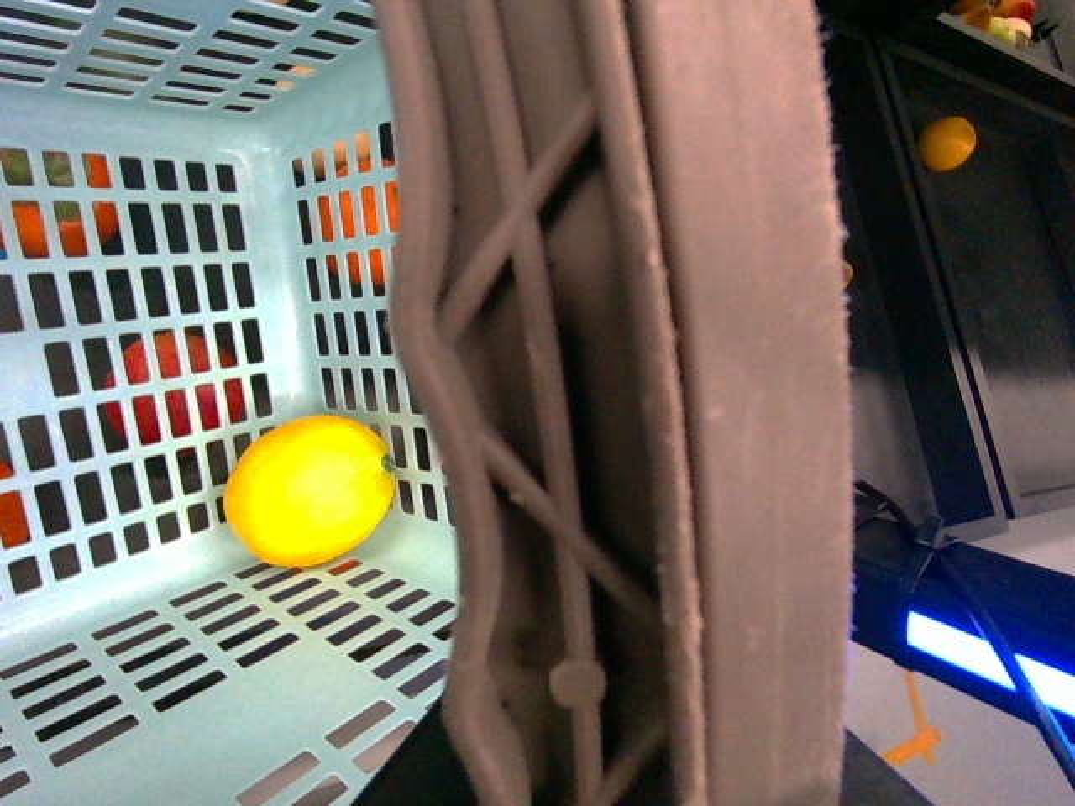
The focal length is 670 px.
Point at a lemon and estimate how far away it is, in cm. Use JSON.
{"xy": [311, 487], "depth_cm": 29.1}
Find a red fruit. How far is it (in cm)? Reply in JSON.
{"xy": [165, 348], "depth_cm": 29.4}
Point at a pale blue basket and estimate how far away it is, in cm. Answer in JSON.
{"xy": [177, 670], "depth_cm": 25.1}
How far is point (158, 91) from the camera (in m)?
0.257
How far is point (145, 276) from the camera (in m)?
0.288
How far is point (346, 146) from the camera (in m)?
0.282
